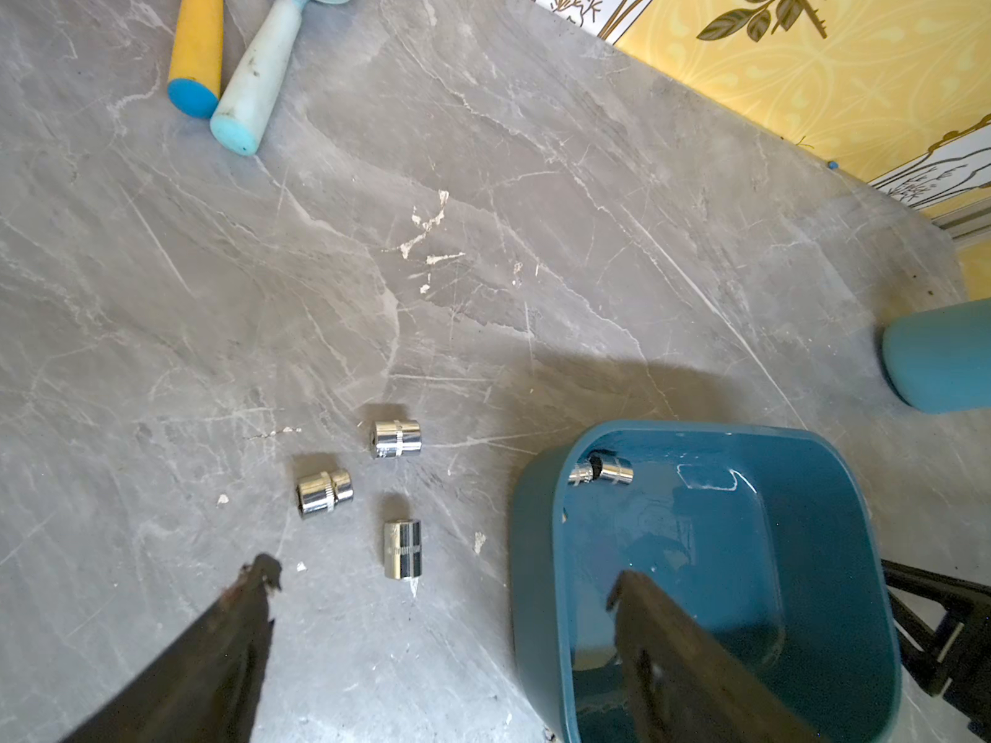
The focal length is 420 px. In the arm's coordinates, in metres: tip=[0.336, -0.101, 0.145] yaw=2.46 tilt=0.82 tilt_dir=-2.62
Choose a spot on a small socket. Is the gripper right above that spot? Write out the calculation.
Small socket: pixel (325, 488)
Spot straight below the gripper: (344, 535)
Gap right in the image ≈ -0.013 m
Gap up in the image ≈ 0.023 m
Image right, in the arm's axes = (cos(yaw), sin(yaw)) = (cos(2.46), sin(2.46)) = (-0.777, 0.630)
Image up, in the arm's axes = (-sin(yaw), cos(yaw)) = (-0.630, -0.777)
Move = gap right * image right + gap up * image up = -0.013 * (-0.777, 0.630) + 0.023 * (-0.630, -0.777) = (-0.004, -0.026) m
New position = tip + move = (0.336, -0.101) + (-0.004, -0.026) = (0.332, -0.127) m
Distance to move = sqrt((-0.004)^2 + (-0.026)^2) = 0.026 m
Lined up (within 0.02 m)? 0.026 >= 0.02, so no
